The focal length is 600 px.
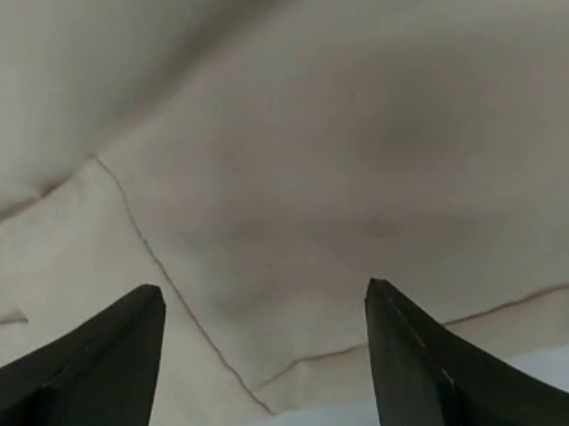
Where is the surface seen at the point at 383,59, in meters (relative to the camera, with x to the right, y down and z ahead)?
(0.026, -0.040, 0.157)

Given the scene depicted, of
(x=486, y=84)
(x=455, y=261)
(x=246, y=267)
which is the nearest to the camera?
(x=486, y=84)

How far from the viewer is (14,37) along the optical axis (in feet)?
0.65

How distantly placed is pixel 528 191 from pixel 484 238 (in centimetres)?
1.8

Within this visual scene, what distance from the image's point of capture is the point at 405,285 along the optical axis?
179mm

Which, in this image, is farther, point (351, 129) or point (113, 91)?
point (113, 91)

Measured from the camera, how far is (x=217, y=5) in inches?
6.64

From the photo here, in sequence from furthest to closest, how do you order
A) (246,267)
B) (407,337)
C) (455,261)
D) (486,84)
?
(246,267), (455,261), (486,84), (407,337)

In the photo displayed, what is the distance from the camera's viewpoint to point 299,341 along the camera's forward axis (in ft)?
0.66

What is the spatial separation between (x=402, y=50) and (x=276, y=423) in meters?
0.14

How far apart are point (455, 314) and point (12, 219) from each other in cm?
16.9

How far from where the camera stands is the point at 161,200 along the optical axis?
0.661ft

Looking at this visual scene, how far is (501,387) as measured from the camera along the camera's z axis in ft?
0.26

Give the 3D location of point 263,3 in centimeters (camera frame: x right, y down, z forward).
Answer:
(-0.6, -5.7, 16.4)

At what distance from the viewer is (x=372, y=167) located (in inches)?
6.68

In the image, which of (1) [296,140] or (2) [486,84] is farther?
(1) [296,140]

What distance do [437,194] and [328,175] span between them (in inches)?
1.25

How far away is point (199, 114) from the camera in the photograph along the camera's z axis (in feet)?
0.60

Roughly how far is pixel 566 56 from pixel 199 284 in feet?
0.43

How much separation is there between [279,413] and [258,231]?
73 millimetres

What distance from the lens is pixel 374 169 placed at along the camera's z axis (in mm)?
170

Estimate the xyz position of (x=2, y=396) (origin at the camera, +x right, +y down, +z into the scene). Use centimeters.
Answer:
(-3.8, 2.5, 8.0)

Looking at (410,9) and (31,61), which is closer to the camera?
(410,9)
